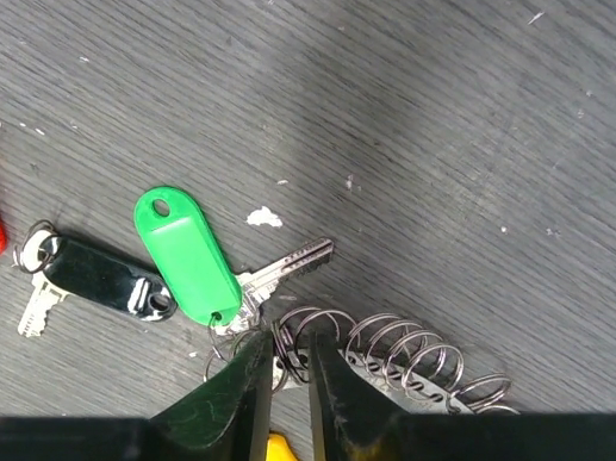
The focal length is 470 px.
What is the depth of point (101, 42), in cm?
11.9
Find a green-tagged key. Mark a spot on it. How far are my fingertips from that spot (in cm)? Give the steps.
Where the fingertips would meet: at (289, 343), depth ≈ 14.9 cm
Green-tagged key: at (172, 225), depth ≈ 14.1 cm
Ahead = object depth − fingertip depth = 14.1 − 14.9 = -0.8 cm
Right of the fingertips ≈ -3.5 cm
Down from the fingertips ≈ -3.6 cm
Distance = √(ahead² + right² + down²) = √((-0.8)² + (-3.5)² + (-3.6)²) = 5.1 cm
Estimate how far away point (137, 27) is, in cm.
11.6
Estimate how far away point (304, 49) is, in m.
0.11
